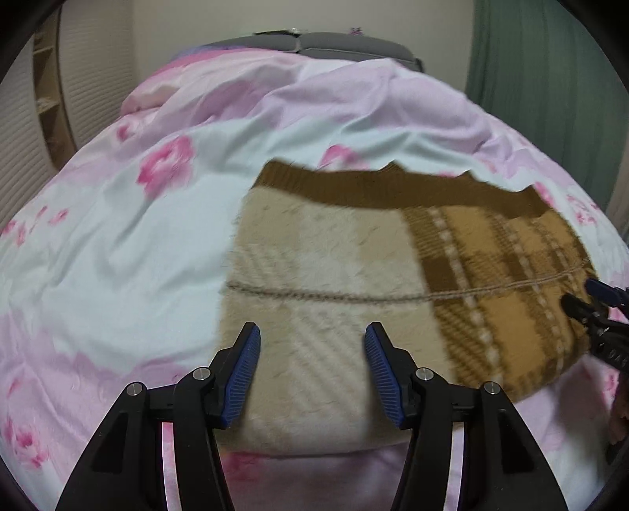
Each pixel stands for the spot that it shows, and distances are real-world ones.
[INFO] distance from pixel (x=188, y=148) to pixel (x=246, y=186): 3in
[INFO] pixel (x=491, y=329) observed depth: 5in
[INFO] spatial distance pixel (x=491, y=329) to pixel (x=302, y=110): 11in
